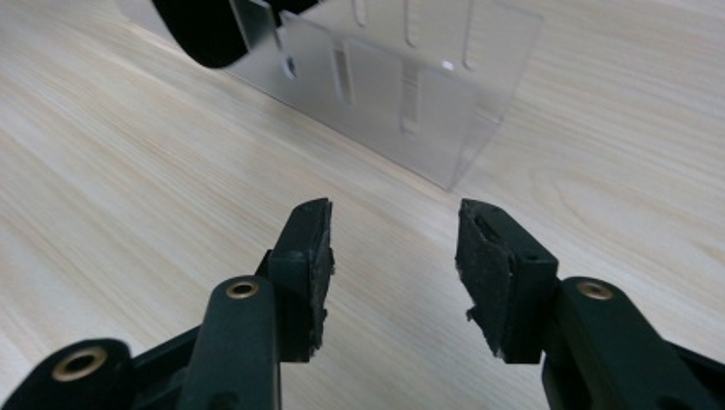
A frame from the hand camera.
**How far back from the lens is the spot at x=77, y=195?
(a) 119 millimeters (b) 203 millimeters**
(b)

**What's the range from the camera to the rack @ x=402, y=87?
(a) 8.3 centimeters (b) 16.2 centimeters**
(b)

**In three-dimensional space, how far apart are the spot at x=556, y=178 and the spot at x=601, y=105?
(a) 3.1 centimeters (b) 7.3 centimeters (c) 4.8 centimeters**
(b)

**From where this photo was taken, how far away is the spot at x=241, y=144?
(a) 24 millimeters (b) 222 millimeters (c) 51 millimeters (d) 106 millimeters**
(b)

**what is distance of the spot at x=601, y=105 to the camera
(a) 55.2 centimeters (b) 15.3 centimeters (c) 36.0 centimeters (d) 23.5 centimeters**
(d)

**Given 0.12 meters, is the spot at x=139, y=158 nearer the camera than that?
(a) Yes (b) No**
(b)

